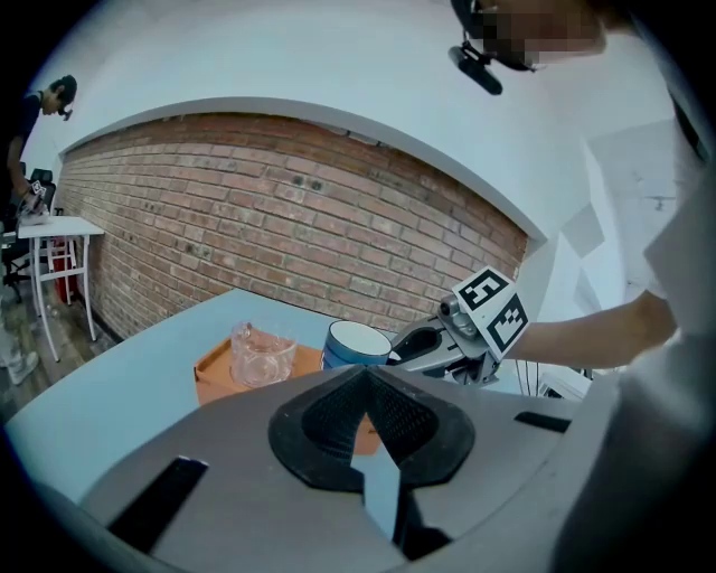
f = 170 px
Prompt: From where this photo was taken, how far away is the spot at pixel x=226, y=194 (mm)? Leave out the unit.
Response: 481

Prompt: What's the camera depth reading for the spot at pixel x=274, y=213 (mm)? Leave out the unit.
Response: 523

Prompt: is the spot at pixel x=461, y=195 closer than 1000 millimeters to the camera
Yes or no?
Response: yes

Prompt: How far from the spot at pixel x=402, y=130 is the spot at pixel x=459, y=200 (mm)? Leave out the unit.
Response: 363

Prompt: The spot at pixel x=459, y=200 closer than the spot at pixel x=394, y=411? Yes or no?
Response: no

Prompt: What's the range from the camera to the spot at pixel x=402, y=130 (mm)? Leave out the unit.
Response: 398

